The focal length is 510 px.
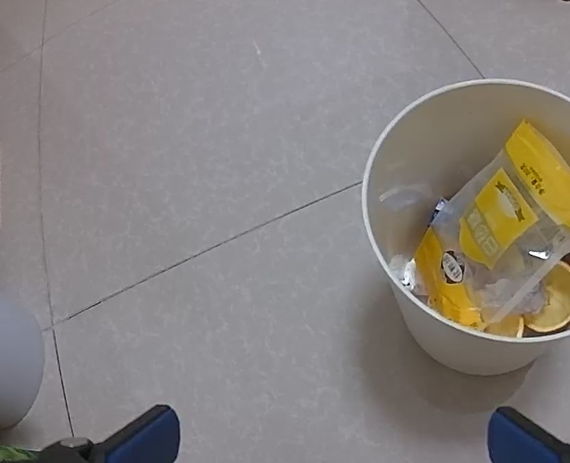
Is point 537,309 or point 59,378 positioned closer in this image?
point 537,309

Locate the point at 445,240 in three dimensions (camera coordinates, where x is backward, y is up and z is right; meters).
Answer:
(-0.516, -0.008, 0.163)

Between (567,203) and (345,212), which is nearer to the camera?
(567,203)

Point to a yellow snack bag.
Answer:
[512, 215]

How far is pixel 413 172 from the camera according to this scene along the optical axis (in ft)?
1.63

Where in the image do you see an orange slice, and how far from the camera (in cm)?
(557,301), 48.0 cm

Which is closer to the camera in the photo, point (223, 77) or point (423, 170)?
point (423, 170)

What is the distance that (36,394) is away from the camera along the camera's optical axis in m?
0.74

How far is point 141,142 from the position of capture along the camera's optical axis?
35.61 inches

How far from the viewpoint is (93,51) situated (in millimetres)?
1096

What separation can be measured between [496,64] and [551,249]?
46.9 cm

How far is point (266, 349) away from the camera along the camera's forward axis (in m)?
0.68

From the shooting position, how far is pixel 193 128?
0.88 metres

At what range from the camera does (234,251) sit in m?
0.75

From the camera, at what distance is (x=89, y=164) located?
0.93 m

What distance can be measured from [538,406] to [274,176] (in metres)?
0.49

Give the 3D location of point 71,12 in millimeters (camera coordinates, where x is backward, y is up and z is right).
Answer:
(-1220, 598, -582)

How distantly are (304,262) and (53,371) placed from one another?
1.483 ft

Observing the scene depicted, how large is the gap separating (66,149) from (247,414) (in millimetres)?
652

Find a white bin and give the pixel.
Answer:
(505, 339)
